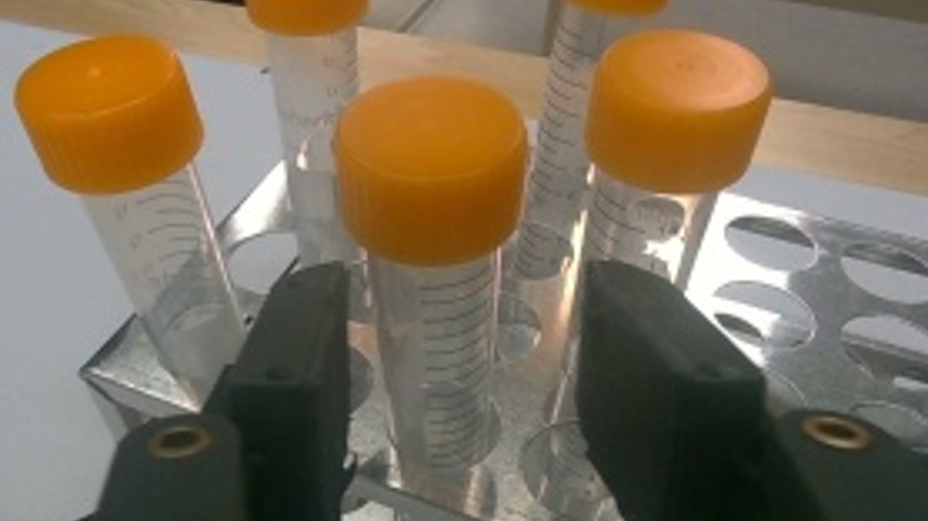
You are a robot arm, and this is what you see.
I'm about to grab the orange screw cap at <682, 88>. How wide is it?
0.8in
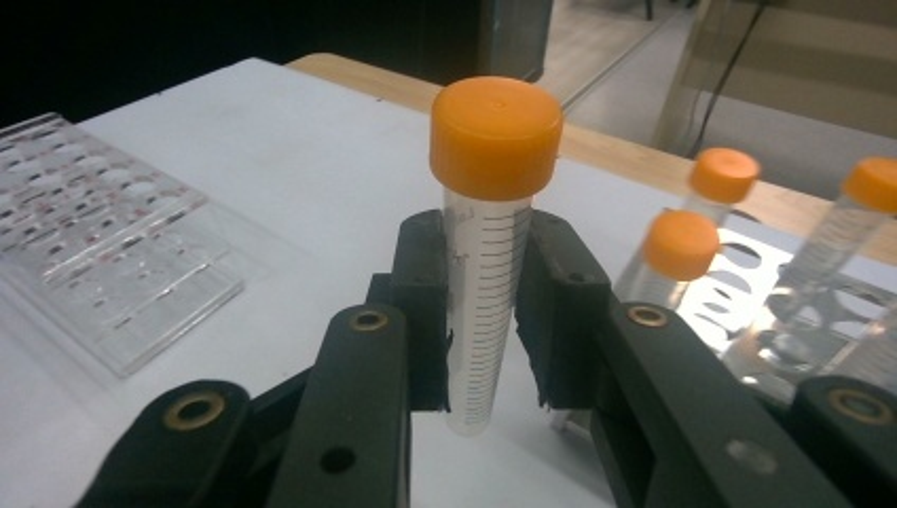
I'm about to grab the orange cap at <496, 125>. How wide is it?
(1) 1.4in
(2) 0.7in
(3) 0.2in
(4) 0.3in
2
